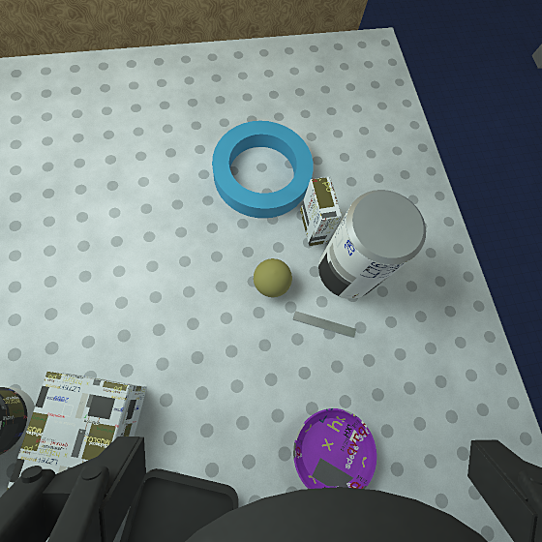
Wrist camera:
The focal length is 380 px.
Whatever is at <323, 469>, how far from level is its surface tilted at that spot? 0 degrees.
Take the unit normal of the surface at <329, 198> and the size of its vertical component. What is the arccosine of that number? 0 degrees.
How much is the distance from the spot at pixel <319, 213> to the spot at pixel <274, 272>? 0.071 m.
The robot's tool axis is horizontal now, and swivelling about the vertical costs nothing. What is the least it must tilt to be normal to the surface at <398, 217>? 90 degrees.
